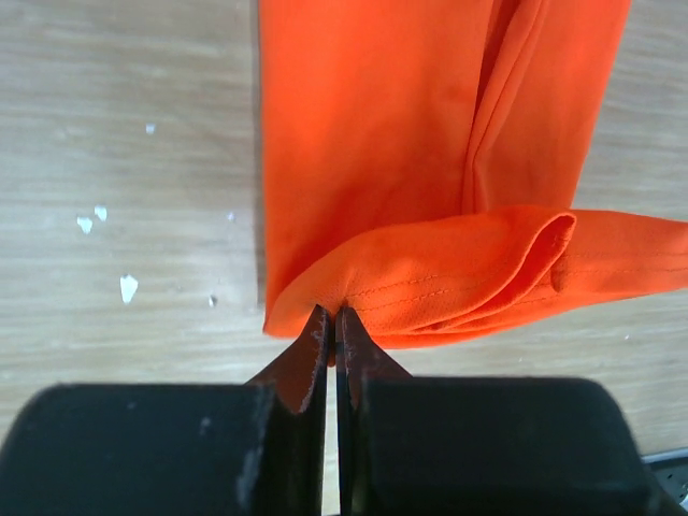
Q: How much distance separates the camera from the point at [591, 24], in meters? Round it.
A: I'd estimate 0.25 meters.
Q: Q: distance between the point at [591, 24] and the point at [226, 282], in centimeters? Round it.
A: The distance is about 27 centimeters.
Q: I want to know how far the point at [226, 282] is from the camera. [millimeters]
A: It's roughly 253 millimeters from the lens.
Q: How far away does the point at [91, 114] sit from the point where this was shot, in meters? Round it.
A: The point at [91, 114] sits about 0.20 meters away.
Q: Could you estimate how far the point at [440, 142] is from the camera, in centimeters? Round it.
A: Roughly 25 centimeters from the viewpoint.
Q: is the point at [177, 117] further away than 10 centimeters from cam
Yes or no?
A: yes
